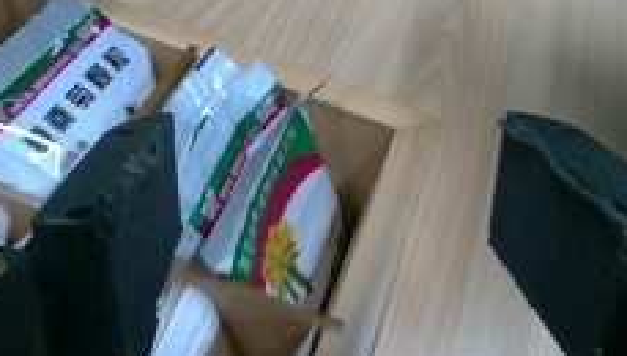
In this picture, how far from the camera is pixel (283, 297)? 14.9 cm
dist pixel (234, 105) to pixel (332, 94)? 3.1 cm
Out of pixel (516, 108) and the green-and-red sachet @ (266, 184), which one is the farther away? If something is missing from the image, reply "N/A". Pixel (516, 108)
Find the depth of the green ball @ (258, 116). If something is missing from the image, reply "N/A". N/A
